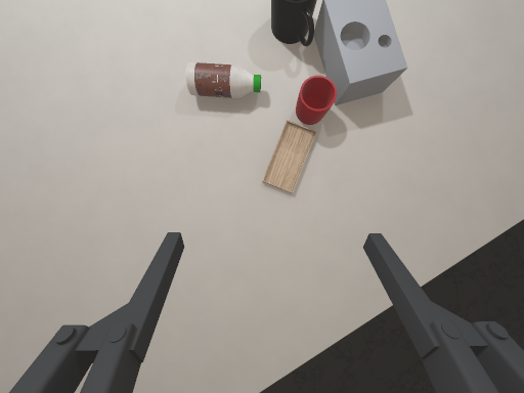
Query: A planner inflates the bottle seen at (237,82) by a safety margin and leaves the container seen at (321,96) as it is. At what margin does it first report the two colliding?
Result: 0.073 metres
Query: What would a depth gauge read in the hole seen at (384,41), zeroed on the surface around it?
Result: 0.014 metres
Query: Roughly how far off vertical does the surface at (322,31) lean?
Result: 0°
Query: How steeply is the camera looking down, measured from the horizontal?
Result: 87°
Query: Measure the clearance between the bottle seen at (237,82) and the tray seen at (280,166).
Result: 0.072 metres
